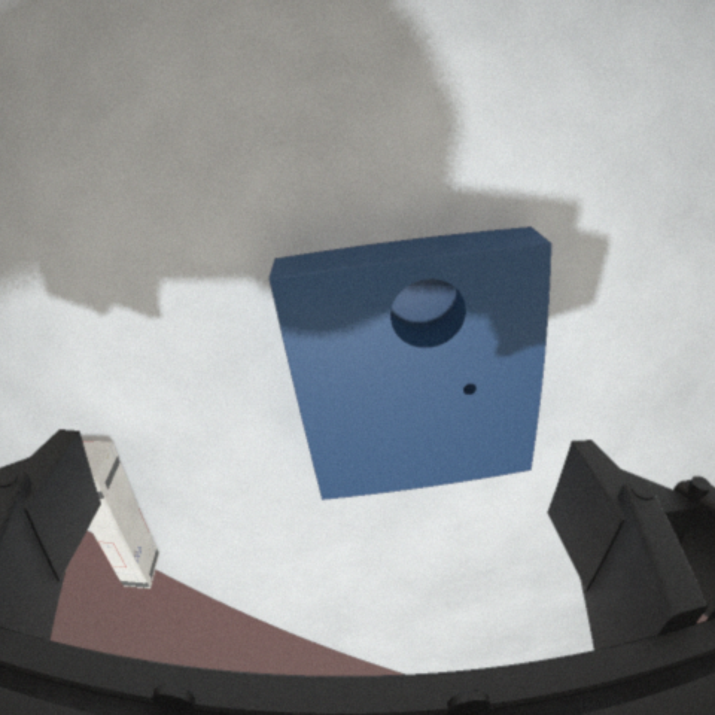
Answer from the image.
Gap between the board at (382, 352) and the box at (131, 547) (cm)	8.2 centimetres
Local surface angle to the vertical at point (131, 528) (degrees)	0°
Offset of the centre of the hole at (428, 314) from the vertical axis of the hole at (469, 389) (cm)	3.1 centimetres
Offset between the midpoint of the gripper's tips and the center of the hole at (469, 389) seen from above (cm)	4.8 centimetres
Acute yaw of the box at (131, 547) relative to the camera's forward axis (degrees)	4°
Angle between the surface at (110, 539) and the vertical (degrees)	90°
